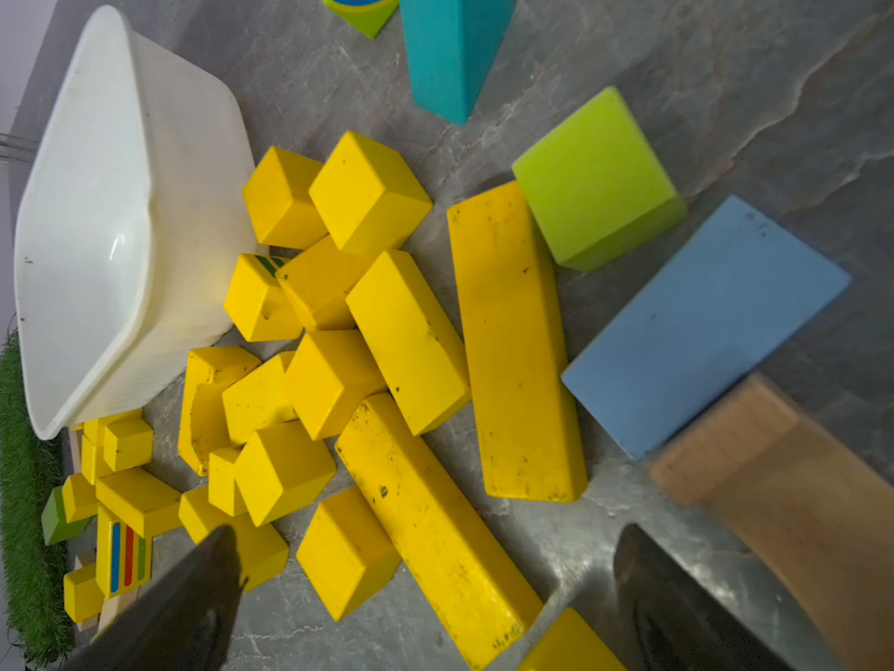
Scrolling through this picture from its lower end, which of the green cube at <597, 178> or the blue block at <700, 329> do you come across first?
the blue block

Suppose the green cube at <597, 178> is pushed on its left side, camera view. Does it slide toward the long yellow bar?
no

To measure how far the blue block at <700, 329> is from the gripper, holding the tape's zero end at the blue block at <700, 329>, which way would the tape run as seen from the camera, left or right?
left

If the long yellow bar were moved slightly rightward in the frame, would it get farther from the tan block at <839, 534> in the image?
no

Which way in the image would the blue block at <700, 329> need to slide to cover the tan block at <839, 534>, left or right?
right

